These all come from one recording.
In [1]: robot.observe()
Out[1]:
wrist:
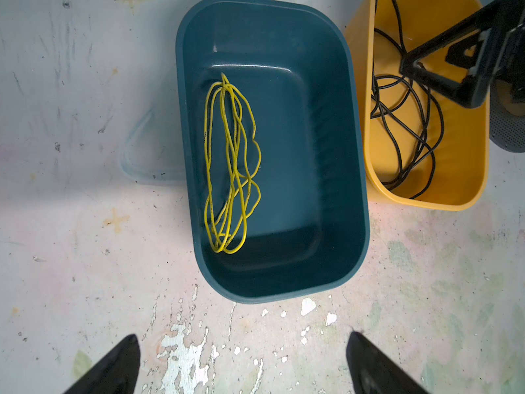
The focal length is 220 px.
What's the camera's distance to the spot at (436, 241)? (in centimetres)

~33.6 centimetres.

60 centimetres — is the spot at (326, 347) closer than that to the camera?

Yep.

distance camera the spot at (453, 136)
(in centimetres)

~31.4 centimetres.

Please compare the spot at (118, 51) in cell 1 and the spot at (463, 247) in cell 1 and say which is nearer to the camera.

The spot at (118, 51) in cell 1.

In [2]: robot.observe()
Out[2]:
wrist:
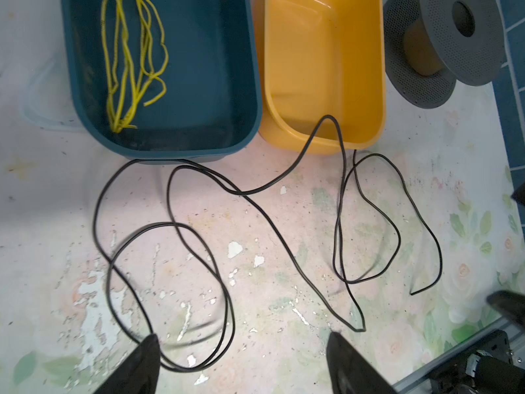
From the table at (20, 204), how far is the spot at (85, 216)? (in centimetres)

~5.5 centimetres.

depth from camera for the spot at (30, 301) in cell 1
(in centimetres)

~17.8 centimetres.

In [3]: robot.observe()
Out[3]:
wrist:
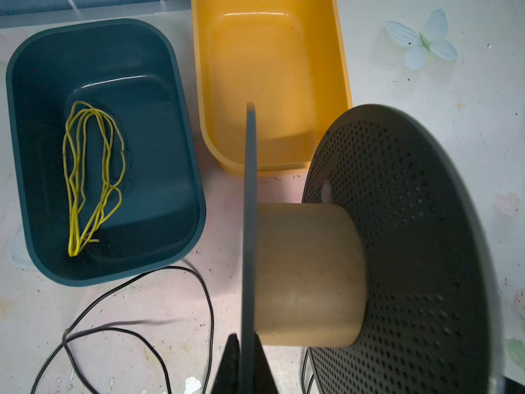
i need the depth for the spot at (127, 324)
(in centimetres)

~23.4 centimetres.

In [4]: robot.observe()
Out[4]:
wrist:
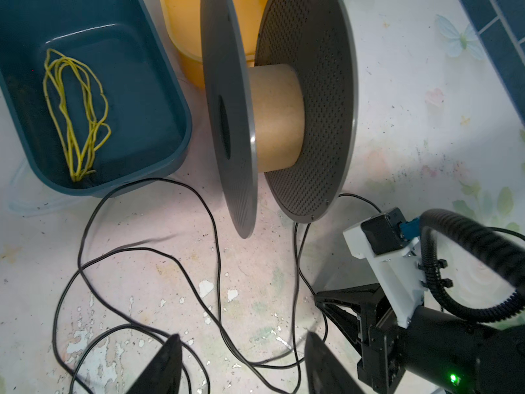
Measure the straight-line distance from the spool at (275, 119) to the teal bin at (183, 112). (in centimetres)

~12.7 centimetres.

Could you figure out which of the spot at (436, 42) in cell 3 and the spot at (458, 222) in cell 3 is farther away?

The spot at (436, 42) in cell 3.

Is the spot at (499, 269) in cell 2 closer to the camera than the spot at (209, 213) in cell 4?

Nope.

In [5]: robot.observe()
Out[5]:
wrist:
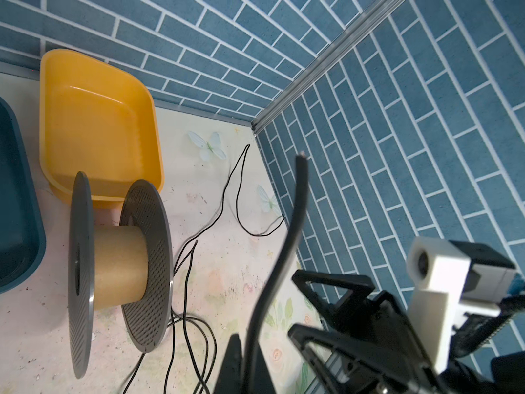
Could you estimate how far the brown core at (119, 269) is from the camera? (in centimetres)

~21.6 centimetres.

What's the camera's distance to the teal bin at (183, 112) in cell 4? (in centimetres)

~25.4 centimetres.

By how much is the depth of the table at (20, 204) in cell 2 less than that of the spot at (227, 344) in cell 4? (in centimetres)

6.9 centimetres.

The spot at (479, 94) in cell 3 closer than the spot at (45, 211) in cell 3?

Nope.

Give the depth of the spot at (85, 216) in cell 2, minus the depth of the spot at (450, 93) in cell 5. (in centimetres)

-30.8 centimetres.

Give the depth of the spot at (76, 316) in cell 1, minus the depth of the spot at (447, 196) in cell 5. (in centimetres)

-33.6 centimetres.

